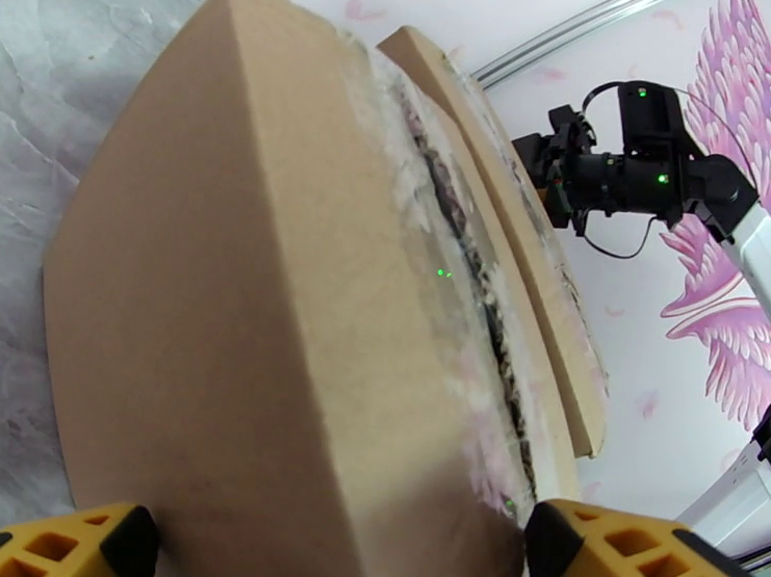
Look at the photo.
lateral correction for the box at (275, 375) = left
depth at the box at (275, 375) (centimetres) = 7.0
